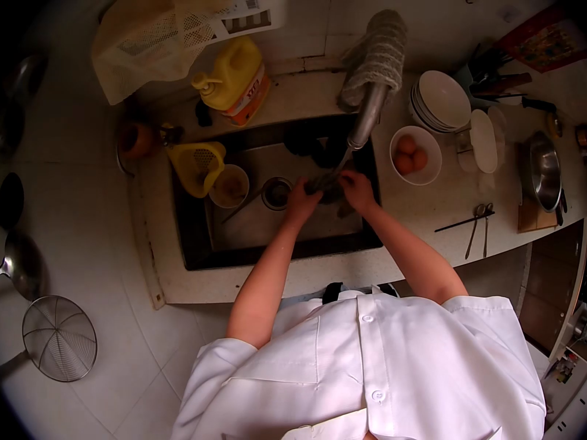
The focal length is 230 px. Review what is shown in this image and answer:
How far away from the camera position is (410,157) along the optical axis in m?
0.467

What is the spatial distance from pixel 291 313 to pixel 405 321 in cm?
25.4

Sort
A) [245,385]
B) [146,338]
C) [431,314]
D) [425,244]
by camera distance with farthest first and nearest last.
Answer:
[146,338] → [425,244] → [431,314] → [245,385]

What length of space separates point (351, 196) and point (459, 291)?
0.285 meters

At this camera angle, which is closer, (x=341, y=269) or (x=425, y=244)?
(x=425, y=244)

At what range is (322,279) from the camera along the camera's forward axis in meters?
0.551

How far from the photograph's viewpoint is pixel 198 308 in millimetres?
857

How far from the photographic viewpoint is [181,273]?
1.893 ft

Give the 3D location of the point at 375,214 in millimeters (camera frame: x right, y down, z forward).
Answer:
(158, -11, 416)

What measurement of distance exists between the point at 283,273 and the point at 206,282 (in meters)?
0.289

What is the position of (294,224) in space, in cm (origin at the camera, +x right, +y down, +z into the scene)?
(0.2, 0.9, 45.0)

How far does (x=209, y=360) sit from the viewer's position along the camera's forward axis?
0.720 ft

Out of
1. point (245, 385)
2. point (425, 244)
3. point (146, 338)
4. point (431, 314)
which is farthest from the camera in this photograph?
point (146, 338)

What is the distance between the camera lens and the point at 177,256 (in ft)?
1.879

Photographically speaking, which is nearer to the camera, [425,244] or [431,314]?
[431,314]

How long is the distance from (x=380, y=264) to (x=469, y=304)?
0.322m

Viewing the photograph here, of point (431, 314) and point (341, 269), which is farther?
point (341, 269)

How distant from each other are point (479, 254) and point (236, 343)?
2.309 ft

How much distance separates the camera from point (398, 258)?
14.33 inches

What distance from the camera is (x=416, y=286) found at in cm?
31.6

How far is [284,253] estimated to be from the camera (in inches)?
16.23

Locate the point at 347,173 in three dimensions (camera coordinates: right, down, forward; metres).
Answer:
(0.122, -0.106, 0.490)

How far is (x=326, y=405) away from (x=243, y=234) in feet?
2.223
